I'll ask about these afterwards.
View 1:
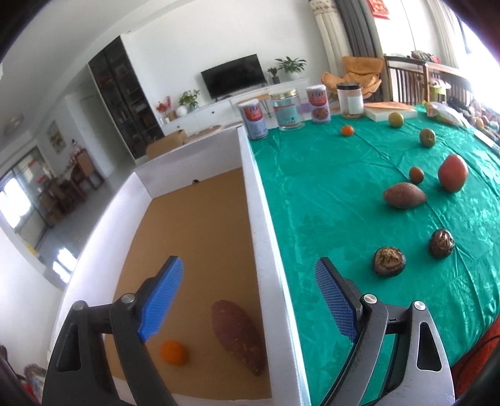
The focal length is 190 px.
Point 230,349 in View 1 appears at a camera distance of 14.5 cm.
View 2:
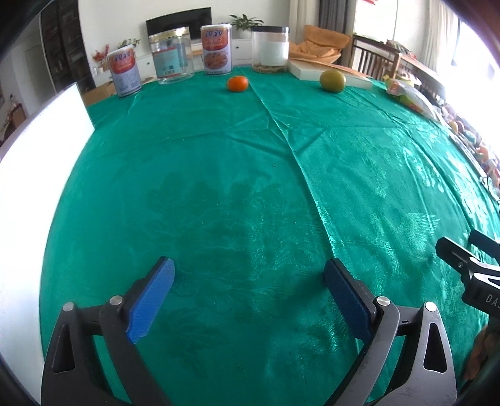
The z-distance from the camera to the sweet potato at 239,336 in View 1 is 15.2 cm.
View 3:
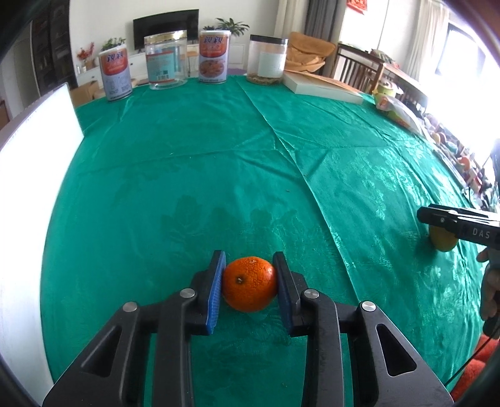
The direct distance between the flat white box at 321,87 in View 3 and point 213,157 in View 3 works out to 32.4 cm.
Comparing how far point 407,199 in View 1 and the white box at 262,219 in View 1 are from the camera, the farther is point 407,199 in View 1.
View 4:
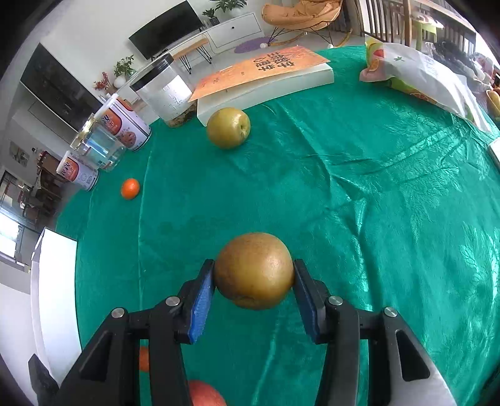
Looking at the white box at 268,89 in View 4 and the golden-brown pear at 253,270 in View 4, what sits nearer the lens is the golden-brown pear.
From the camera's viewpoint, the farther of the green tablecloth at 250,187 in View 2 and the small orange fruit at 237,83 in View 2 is the small orange fruit.
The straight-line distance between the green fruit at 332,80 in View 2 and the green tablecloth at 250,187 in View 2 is 28.2 cm.
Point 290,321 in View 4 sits 13.0 cm from the camera.
